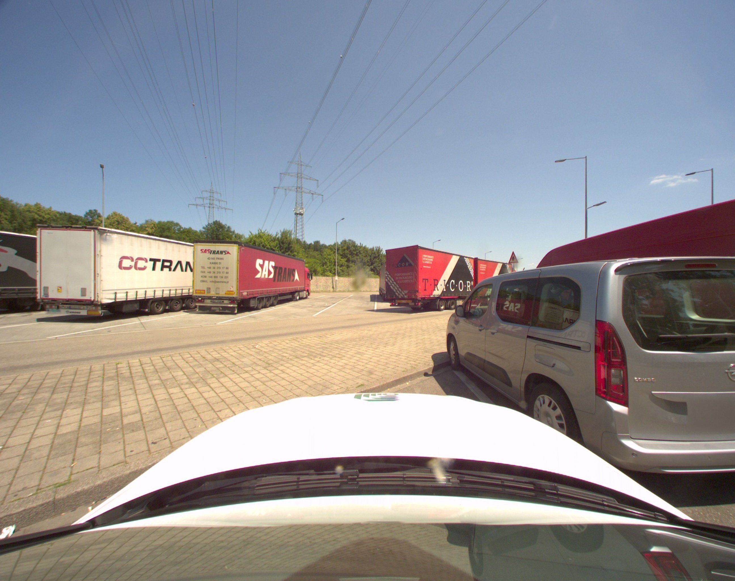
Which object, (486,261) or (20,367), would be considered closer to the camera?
(20,367)

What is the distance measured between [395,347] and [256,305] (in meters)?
13.4

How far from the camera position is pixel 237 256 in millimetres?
14958

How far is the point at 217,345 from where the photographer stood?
7.22 m

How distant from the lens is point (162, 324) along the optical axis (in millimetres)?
11763

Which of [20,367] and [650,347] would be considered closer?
[650,347]

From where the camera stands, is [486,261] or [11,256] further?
[486,261]

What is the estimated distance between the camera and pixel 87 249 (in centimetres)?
1137

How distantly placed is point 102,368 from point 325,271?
152ft

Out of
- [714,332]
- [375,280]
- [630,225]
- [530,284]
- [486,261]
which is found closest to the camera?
[714,332]

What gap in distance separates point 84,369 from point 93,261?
9607 millimetres

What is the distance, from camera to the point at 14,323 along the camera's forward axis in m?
11.3

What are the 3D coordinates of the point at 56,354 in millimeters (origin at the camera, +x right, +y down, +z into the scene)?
(-7443, 1516, 6465)

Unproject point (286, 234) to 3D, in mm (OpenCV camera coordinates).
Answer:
(-14339, -8986, 45788)

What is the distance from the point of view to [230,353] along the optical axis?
579 centimetres

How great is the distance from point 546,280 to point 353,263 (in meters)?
54.1

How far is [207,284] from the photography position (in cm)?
1512

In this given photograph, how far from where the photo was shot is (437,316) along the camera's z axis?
1421 cm

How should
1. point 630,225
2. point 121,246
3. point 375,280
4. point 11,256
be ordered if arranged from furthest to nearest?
point 375,280 > point 11,256 > point 121,246 > point 630,225

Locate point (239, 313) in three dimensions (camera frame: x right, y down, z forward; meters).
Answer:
(-7.81, 1.41, 16.11)

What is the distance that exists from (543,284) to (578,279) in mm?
433

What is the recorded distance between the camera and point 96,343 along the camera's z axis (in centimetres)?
791

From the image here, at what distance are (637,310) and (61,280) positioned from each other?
17.7m
